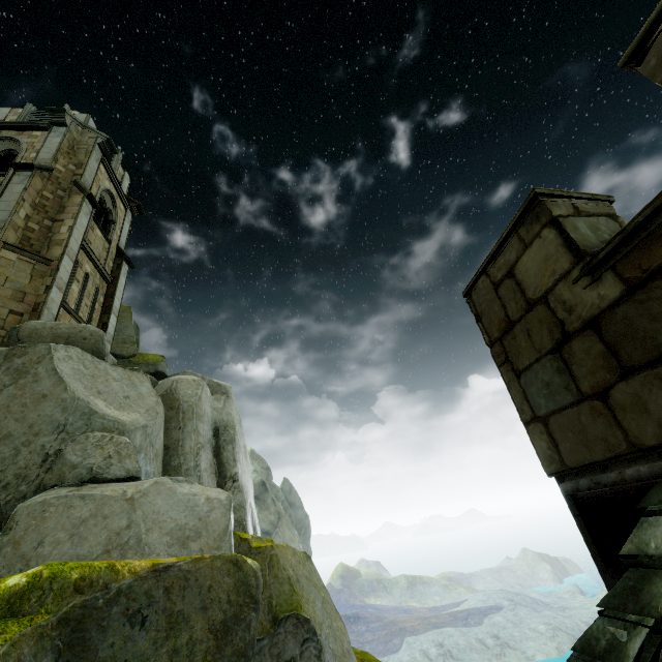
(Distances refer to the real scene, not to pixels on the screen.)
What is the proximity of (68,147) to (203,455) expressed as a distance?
55.3 feet

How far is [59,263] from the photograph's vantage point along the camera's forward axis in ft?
43.1

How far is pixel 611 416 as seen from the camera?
2.18 meters

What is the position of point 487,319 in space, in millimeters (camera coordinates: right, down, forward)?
(1594, -121, 3367)

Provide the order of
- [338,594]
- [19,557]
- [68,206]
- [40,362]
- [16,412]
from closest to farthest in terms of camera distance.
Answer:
[19,557] → [16,412] → [40,362] → [68,206] → [338,594]

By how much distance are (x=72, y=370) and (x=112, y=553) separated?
544 centimetres

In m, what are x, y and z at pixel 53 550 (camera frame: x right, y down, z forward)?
(-5.01, 3.97, 5.97)

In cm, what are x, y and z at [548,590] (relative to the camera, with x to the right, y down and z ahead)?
(4580, 5450, 6962)

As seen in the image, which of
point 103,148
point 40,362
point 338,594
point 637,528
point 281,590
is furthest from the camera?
point 338,594

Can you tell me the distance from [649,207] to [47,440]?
10.8 metres

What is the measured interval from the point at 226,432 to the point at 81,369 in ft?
24.4

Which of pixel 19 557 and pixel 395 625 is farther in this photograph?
pixel 395 625

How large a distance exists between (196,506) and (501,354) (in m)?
7.32

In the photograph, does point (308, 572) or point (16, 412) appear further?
point (308, 572)

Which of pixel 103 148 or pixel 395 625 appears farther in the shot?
pixel 395 625

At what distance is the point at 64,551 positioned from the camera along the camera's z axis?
6.00 meters

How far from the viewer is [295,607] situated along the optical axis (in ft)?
31.7

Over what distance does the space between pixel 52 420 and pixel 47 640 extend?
754cm

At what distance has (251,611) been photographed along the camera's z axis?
329cm

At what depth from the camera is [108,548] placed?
6191 millimetres

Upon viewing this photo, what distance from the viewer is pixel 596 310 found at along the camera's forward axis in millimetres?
2219

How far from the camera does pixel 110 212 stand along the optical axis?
19.1m

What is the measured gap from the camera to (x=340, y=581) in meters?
69.3
